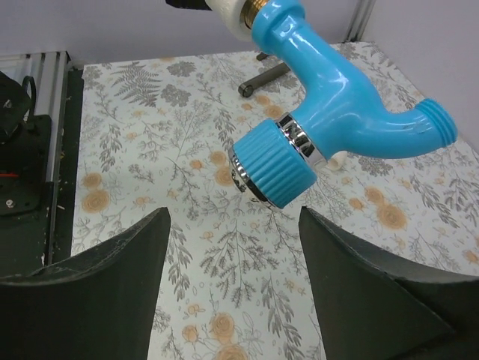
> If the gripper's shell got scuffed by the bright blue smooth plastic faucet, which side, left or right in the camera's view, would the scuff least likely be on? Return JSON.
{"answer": "left"}
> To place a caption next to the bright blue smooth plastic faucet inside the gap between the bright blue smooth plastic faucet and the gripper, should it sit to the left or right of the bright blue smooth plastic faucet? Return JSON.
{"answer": "left"}
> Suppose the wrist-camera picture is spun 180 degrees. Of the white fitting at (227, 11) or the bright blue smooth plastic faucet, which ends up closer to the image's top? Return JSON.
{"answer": "the bright blue smooth plastic faucet"}
